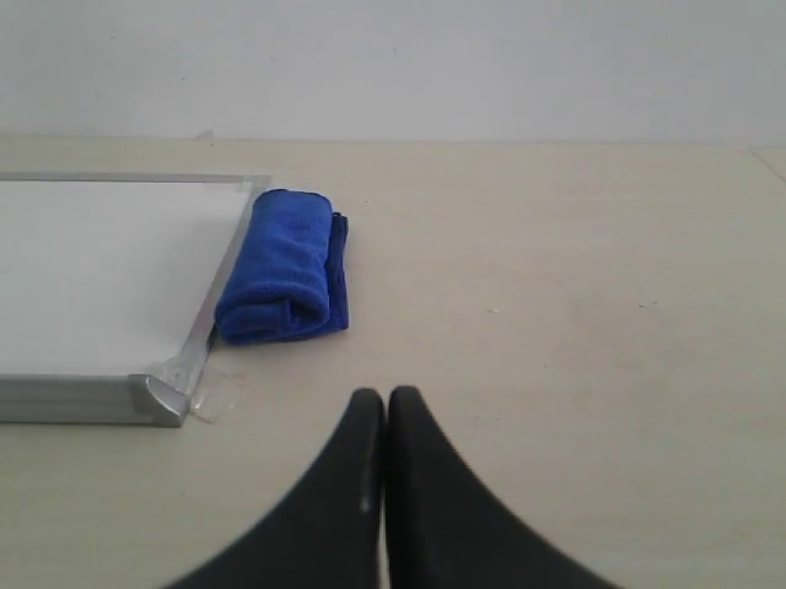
**Am I right that the blue cloth at pixel (280, 265) is wider than 5 centimetres?**
Yes

**Along the viewing direction, how far away is the blue cloth at pixel (280, 265)? A rough figure will do. Write numbers in words.**
Forty-one centimetres

**If I'm looking through this camera, how far away is the whiteboard at pixel (105, 276)? A rough figure will do. Write numbers in words.**
Forty-six centimetres

